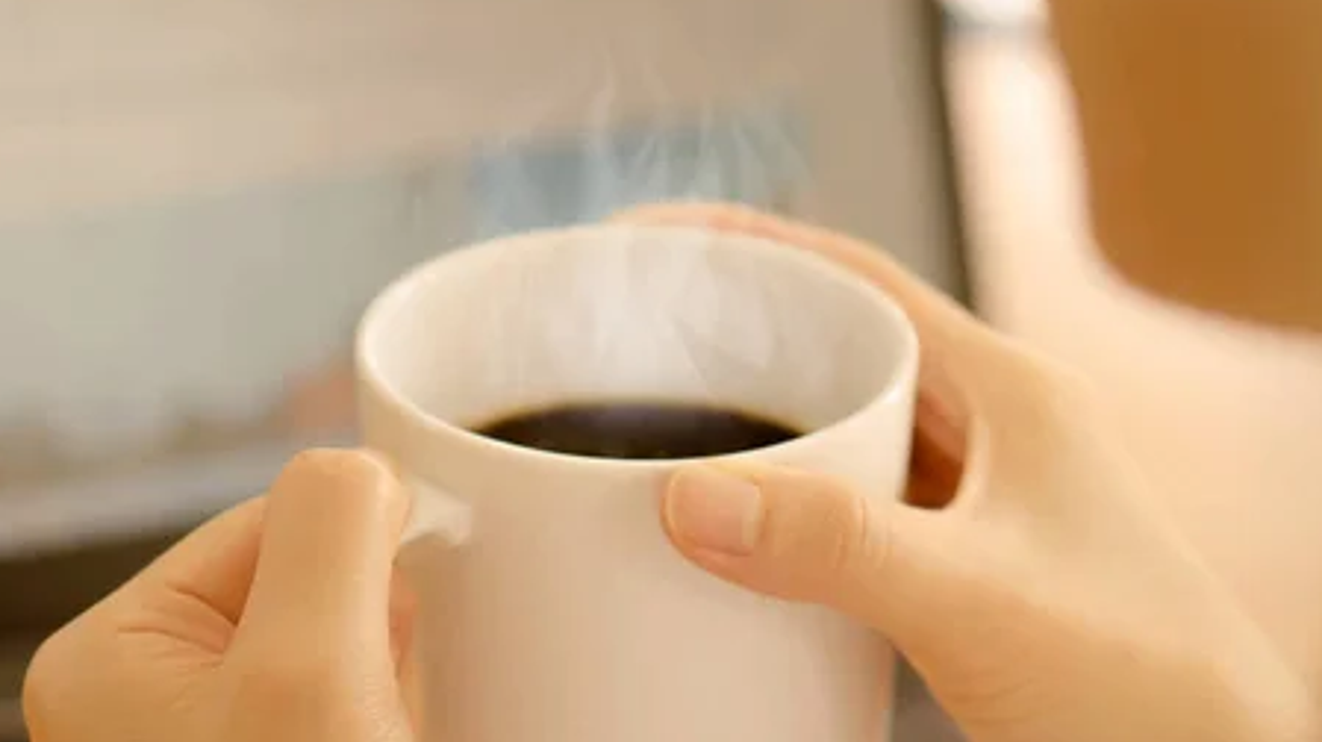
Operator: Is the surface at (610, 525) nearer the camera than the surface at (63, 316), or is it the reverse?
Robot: The surface at (610, 525)
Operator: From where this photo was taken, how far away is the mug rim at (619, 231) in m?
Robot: 0.466 m
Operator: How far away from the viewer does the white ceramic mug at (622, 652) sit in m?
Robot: 0.423 m
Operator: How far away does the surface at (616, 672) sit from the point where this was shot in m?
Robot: 0.425 m
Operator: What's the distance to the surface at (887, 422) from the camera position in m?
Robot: 0.428 m
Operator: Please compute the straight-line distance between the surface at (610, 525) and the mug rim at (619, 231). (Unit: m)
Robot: 0.069 m
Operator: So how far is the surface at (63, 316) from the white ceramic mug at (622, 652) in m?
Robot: 0.267 m
